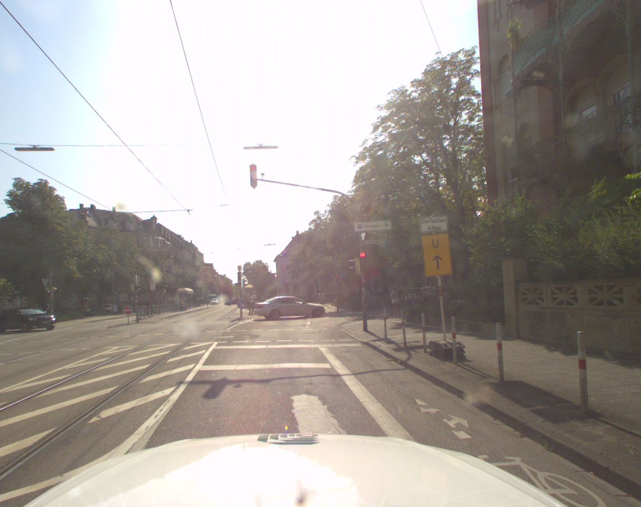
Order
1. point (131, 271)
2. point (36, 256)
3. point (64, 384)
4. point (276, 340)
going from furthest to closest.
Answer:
point (131, 271)
point (36, 256)
point (276, 340)
point (64, 384)

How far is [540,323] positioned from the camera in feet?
29.8

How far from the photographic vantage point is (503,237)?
1128cm

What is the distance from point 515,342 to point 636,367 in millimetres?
3189

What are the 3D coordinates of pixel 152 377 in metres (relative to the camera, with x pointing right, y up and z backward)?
(-3.28, -2.36, -6.68)

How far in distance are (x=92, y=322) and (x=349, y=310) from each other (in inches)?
926

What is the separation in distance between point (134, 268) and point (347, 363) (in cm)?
4964

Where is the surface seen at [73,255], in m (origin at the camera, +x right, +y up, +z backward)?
(-27.24, -0.18, -38.05)

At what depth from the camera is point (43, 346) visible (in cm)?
1317

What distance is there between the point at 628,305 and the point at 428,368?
3607 millimetres

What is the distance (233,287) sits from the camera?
26.3 metres

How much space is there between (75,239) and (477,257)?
36163mm

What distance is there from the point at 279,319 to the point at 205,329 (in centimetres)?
629

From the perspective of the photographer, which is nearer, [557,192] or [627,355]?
[627,355]

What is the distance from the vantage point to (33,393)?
571 centimetres

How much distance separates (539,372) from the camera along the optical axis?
20.4 ft

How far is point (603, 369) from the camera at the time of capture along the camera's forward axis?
244 inches

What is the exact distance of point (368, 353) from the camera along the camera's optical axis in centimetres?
950

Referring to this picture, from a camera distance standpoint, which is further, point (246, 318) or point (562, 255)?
point (246, 318)

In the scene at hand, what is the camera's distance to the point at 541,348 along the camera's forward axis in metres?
8.16

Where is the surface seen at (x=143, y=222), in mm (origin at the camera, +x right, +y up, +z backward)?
(-38190, 6412, -76556)

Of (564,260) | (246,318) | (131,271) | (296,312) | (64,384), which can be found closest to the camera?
(64,384)

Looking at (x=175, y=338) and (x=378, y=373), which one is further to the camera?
(x=175, y=338)
